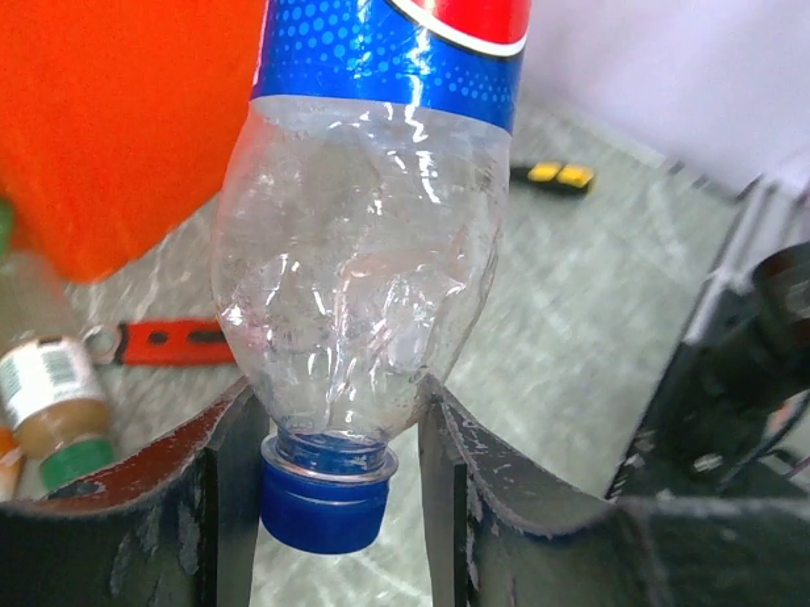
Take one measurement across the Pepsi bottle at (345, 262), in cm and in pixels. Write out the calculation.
Real size ~ 5.8 cm
Edge pixels: (212, 239), (488, 288)
Size in pixels = sqrt((488 - 212)**2 + (288 - 239)**2) = 280 px
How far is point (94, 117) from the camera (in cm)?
32.9
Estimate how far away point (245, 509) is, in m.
0.10
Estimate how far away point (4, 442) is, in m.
0.33
